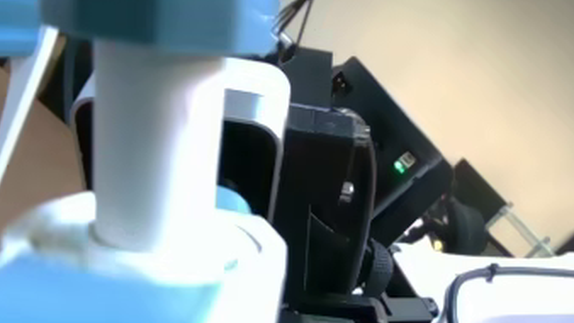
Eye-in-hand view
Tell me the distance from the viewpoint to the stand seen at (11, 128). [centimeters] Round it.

I'd say 61 cm.

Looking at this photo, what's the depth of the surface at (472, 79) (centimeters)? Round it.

Maybe 388 cm.

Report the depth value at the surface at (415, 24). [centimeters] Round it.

The surface at (415, 24) sits about 383 cm away.

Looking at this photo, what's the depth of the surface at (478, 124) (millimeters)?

That's 3922 mm.

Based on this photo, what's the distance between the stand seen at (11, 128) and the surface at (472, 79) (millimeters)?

approx 3690 mm

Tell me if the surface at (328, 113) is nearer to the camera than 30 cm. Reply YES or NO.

YES

